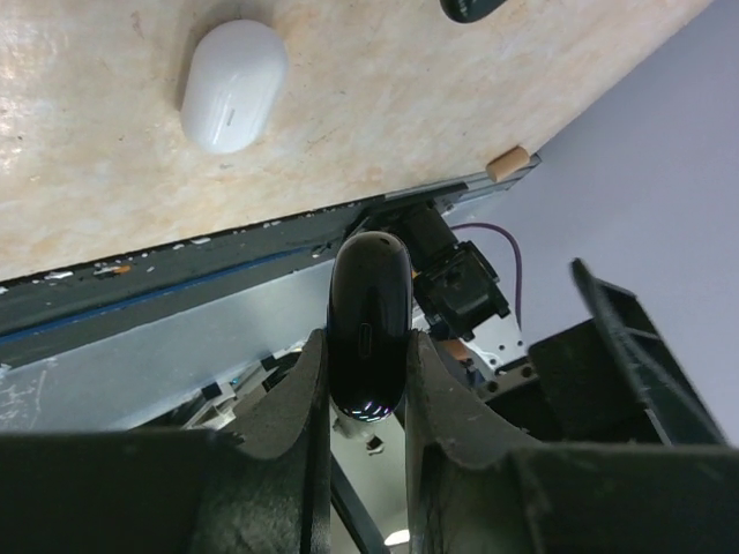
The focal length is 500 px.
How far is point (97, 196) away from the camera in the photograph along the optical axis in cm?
24.6

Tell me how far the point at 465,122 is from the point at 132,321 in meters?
0.330

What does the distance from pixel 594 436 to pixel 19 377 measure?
392mm

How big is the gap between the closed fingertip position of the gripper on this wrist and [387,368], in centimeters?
1.9

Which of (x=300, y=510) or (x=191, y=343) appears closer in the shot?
(x=300, y=510)

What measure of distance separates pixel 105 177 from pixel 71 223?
0.037 metres

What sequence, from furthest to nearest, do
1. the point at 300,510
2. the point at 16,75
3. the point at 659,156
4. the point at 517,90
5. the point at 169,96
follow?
the point at 659,156
the point at 517,90
the point at 169,96
the point at 16,75
the point at 300,510

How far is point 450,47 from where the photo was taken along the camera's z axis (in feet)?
1.024

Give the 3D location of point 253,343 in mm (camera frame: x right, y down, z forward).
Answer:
(-175, 100, 753)

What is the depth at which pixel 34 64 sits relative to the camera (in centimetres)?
16.5

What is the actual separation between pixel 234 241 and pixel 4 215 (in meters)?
0.179

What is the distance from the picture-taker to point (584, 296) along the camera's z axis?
194mm

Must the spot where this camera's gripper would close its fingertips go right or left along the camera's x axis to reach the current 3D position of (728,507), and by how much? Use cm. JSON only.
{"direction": "right", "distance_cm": 2.2}

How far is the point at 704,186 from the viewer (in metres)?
0.643

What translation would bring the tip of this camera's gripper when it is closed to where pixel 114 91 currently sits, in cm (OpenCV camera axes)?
(-10.1, -9.2, 4.5)

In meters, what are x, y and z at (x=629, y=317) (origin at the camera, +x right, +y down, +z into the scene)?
(0.121, 0.019, 0.229)

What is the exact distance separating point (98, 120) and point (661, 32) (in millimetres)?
590

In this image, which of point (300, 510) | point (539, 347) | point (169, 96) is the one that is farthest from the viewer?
point (539, 347)

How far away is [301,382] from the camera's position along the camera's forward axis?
4.00 inches

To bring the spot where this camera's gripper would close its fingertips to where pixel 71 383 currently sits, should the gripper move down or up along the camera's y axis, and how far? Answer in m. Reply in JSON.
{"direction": "down", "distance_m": 0.077}

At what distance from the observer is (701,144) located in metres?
0.633

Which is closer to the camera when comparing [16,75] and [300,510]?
[300,510]

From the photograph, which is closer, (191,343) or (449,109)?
(449,109)

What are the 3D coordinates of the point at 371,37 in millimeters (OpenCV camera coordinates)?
(1, -123, 256)

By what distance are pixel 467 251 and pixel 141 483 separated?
0.519 metres

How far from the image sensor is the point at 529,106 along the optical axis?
51.2 cm

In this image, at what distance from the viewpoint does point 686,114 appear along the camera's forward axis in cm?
63.4
